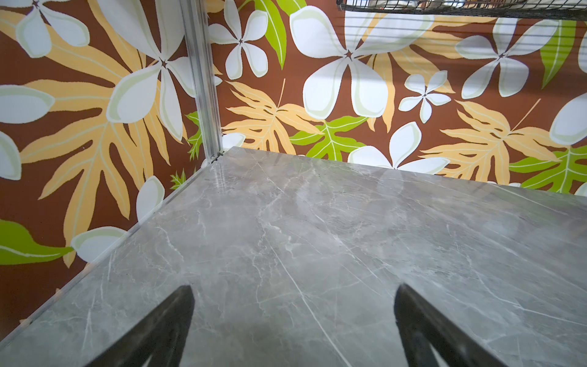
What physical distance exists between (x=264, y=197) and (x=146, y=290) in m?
0.206

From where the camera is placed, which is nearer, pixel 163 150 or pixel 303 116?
pixel 163 150

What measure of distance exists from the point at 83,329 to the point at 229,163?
337 mm

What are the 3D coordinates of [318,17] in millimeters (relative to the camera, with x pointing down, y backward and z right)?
(-299, -401, 51)

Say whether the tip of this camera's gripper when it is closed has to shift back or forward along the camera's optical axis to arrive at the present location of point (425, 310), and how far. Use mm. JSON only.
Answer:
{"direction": "back", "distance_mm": 20}

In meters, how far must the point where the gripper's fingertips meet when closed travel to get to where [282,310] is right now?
0.149

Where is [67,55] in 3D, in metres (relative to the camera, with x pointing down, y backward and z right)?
(-0.139, -0.242, -0.264)

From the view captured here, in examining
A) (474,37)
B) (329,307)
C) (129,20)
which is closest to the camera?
(329,307)

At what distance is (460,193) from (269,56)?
1.591 ft

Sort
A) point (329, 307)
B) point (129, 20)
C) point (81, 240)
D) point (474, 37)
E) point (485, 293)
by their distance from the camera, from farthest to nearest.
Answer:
point (474, 37)
point (129, 20)
point (81, 240)
point (485, 293)
point (329, 307)

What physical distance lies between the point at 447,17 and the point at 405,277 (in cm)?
42.3

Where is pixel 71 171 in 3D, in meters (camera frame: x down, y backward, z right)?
(-0.012, -0.261, -0.280)

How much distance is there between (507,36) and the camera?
363 millimetres

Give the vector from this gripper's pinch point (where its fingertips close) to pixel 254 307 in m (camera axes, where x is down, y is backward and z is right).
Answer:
(0.077, -0.127, -0.041)

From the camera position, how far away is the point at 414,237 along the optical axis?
1.035ft

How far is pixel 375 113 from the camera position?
0.466 meters

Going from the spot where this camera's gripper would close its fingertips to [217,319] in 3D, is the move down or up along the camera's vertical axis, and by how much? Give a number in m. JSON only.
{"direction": "down", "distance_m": 0.082}

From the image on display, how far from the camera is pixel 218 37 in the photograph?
45.1 centimetres

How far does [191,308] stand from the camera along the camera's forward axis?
9.7 centimetres

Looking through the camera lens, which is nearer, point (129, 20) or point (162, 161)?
point (129, 20)

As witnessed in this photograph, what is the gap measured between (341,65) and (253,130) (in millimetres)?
252

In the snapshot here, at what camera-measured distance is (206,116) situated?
1.665 ft

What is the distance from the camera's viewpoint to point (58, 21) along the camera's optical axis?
0.754ft

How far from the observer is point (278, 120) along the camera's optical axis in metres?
0.514

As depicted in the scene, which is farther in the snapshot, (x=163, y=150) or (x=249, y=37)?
(x=249, y=37)

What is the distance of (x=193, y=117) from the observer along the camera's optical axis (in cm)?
48.7

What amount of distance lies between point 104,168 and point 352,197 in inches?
15.91
